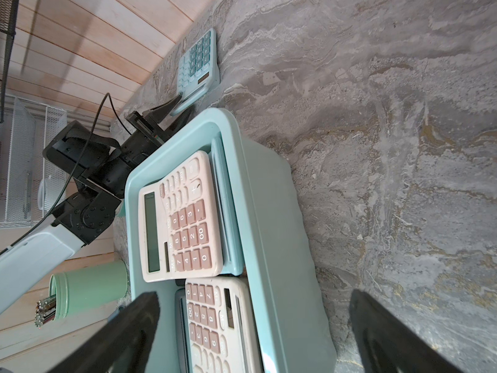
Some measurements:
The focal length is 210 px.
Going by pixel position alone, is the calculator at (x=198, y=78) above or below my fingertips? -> In the image, the calculator at (x=198, y=78) is above the fingertips.
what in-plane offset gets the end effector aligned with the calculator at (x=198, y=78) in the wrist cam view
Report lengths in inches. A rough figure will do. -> Move 5in to the left and 3in up to align with the calculator at (x=198, y=78).
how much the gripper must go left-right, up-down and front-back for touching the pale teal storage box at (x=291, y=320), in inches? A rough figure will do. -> Approximately 1in to the right, 3in down and 2in forward.
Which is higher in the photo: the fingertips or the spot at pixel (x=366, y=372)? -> The fingertips are higher in the photo.
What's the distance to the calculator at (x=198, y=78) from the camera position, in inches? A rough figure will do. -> About 16in.
